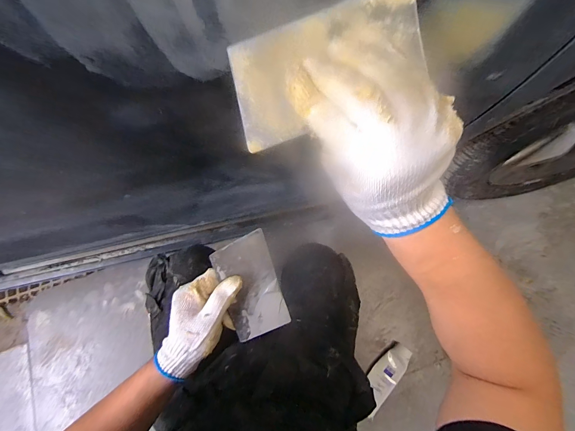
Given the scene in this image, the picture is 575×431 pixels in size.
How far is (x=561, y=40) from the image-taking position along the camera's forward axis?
0.897ft

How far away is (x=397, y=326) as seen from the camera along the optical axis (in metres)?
0.885

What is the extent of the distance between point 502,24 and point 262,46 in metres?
0.197

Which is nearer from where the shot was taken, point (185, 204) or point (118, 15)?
point (118, 15)

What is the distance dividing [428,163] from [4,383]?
146.1 centimetres

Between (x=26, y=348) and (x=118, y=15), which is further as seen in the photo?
(x=26, y=348)

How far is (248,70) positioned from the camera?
0.213 m

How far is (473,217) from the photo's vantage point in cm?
92.9

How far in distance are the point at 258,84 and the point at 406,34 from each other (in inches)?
4.20

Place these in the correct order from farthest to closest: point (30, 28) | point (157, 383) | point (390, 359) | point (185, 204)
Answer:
1. point (390, 359)
2. point (185, 204)
3. point (157, 383)
4. point (30, 28)

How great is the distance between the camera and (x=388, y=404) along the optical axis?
820 millimetres

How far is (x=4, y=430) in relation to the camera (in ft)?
3.138

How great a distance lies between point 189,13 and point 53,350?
122.1cm

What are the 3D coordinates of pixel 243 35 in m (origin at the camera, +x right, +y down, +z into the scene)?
(-0.029, -0.120, 0.198)

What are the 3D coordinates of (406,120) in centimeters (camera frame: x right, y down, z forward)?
(7.1, -5.7, 17.8)

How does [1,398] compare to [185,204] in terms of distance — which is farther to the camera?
[1,398]

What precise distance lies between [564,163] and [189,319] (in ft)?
3.381

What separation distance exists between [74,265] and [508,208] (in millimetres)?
1227

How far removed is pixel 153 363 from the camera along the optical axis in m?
0.388

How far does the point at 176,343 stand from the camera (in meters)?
0.379

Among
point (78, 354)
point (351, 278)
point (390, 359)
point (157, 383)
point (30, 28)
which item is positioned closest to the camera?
point (30, 28)

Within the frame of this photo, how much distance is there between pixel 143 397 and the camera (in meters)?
0.381

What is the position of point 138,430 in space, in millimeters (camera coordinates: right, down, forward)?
(-203, 293, 405)
